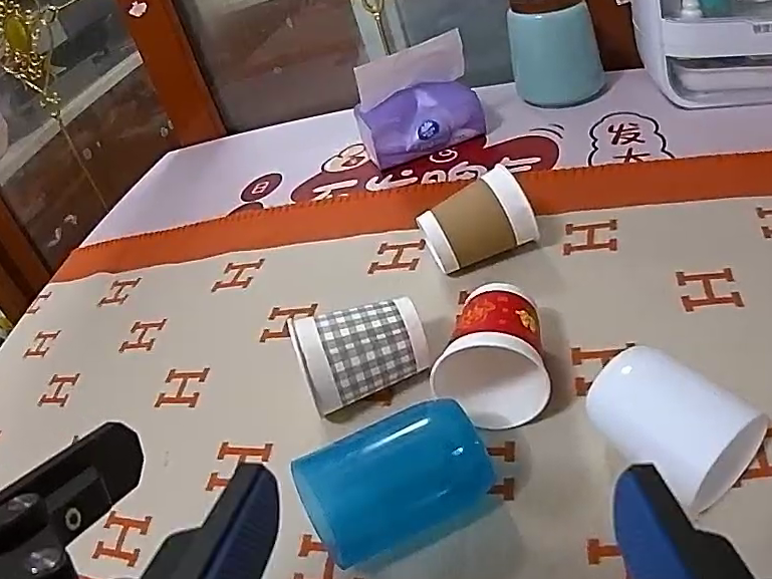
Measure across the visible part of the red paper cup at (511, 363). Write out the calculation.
Actual size: about 6.5 cm
Opposite edges: (452, 336), (549, 381)
Apparent size = sqrt((549 - 452)^2 + (381 - 336)^2) = 107 px
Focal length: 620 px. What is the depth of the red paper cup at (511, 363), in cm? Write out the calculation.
Depth = focal length * actual size / apparent size = 620 * 6.5 / 107 = 37.7 cm
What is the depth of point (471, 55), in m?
0.839
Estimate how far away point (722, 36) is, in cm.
56.0
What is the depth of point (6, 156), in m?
1.114
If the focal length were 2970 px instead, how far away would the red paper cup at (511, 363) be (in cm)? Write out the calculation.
Depth = focal length * actual size / apparent size = 2970 * 6.5 / 107 = 180.4 cm
